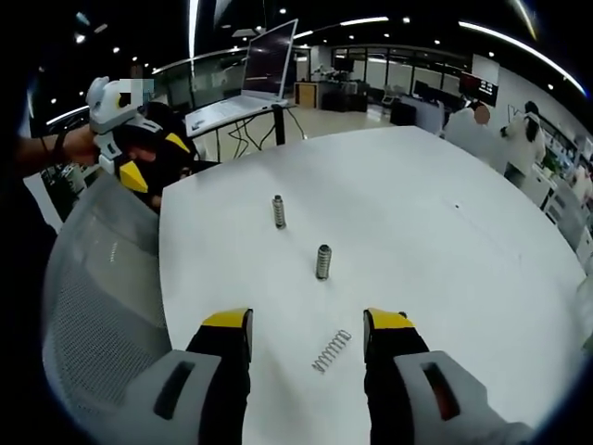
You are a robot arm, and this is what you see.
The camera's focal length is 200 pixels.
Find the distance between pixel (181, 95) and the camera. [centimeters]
Around 381.6 centimeters.
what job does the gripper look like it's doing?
probably picking up small springs
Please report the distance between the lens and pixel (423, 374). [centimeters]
I'd estimate 4.3 centimeters.
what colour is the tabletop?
white
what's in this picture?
a gripper's two jaws reach over a pale table with a few small metal coils on it, with a laptop and an office-like room behind.
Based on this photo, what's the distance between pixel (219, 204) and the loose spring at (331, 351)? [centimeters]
~33.2 centimeters
